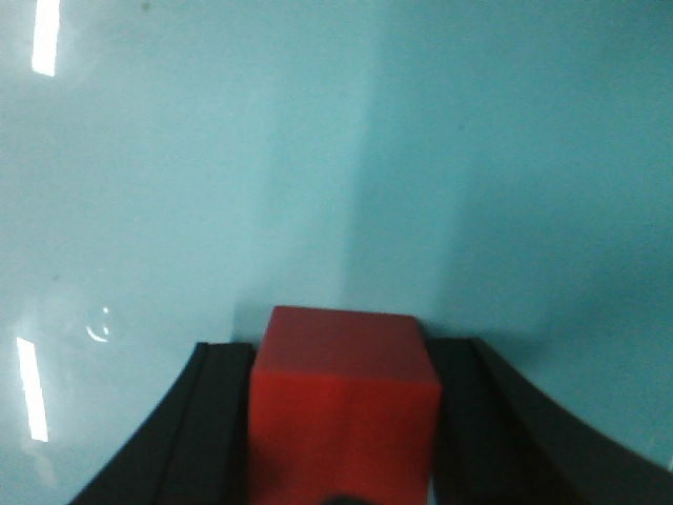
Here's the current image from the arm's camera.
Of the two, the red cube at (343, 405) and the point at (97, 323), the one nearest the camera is the red cube at (343, 405).
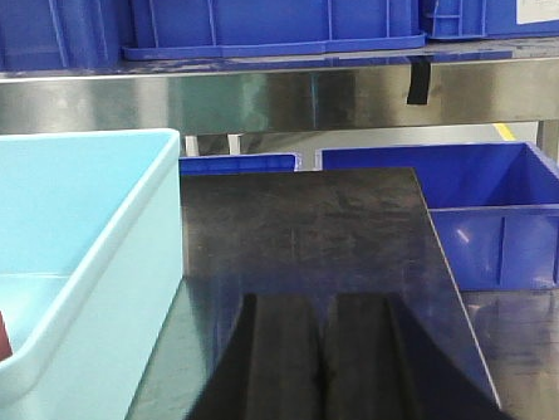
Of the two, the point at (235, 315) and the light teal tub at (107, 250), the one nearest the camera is the light teal tub at (107, 250).
